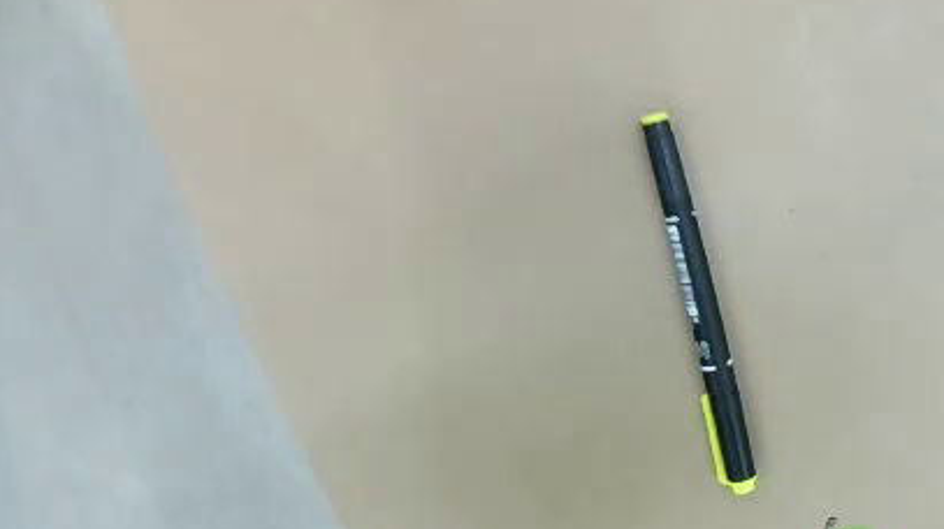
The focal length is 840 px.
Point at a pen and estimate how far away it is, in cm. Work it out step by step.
Location: (696, 305)
Endpoints: (659, 112), (741, 493)
Span in the image = sqrt((741 - 659)**2 + (493 - 112)**2) = 390 px
Actual span ~ 13.3 cm
Depth = focal length * actual span / span in the image = 840 * 13.3 / 390 = 28.6 cm
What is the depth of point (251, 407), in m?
1.30
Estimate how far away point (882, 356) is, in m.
0.27
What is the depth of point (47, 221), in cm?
131.1
